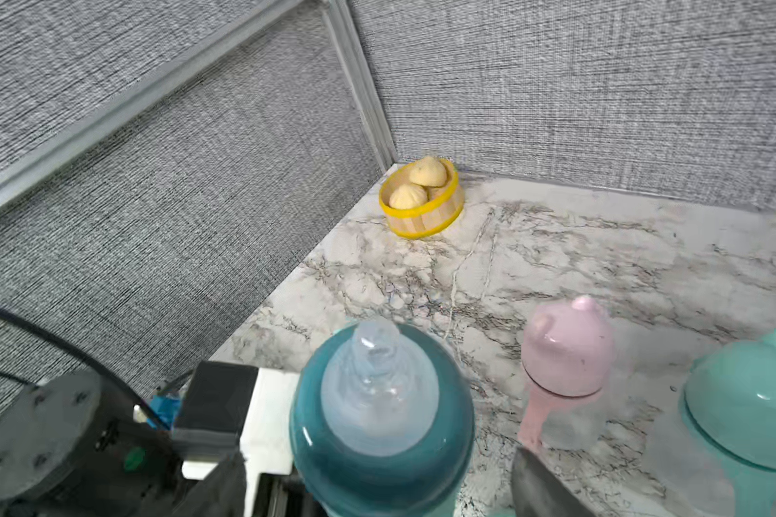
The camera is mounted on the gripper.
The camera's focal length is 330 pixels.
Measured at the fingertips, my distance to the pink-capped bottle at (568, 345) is 206 mm.
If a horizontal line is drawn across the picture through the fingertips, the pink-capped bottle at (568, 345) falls above it.
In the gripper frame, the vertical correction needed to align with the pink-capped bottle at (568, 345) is 59 mm down.
